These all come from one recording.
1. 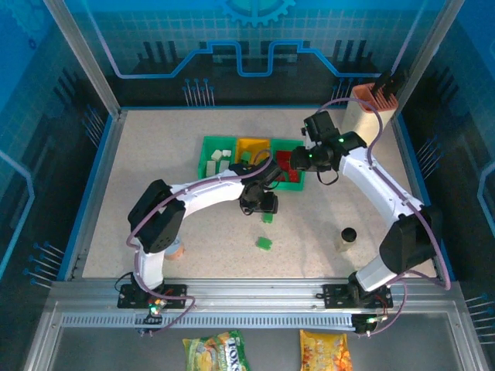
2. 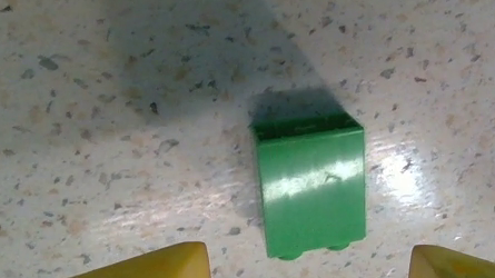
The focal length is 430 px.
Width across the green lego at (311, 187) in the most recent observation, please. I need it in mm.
About 32 millimeters.
